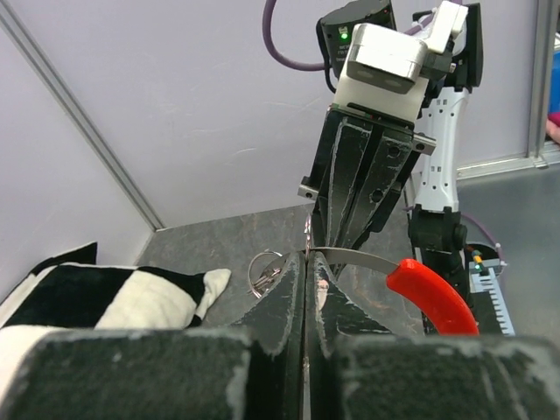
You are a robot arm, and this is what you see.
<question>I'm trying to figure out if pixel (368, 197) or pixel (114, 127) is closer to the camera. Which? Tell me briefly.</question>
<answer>Pixel (368, 197), I think.</answer>
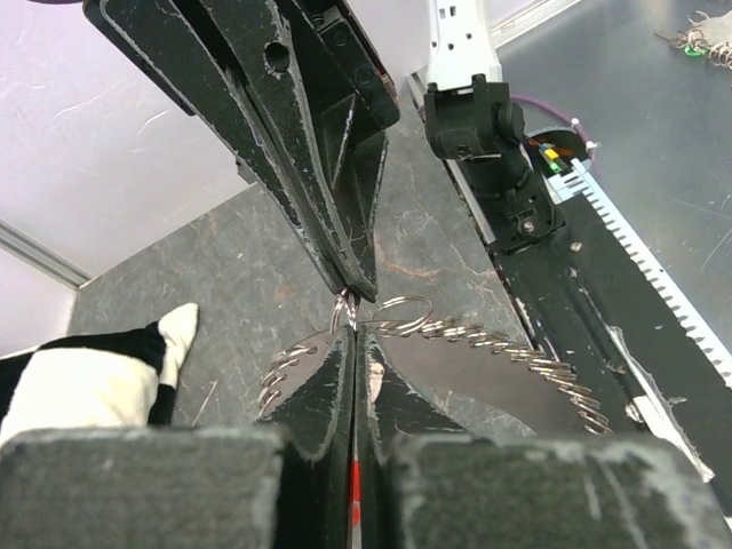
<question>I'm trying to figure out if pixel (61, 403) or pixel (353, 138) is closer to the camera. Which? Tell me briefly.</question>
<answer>Pixel (353, 138), I think.</answer>
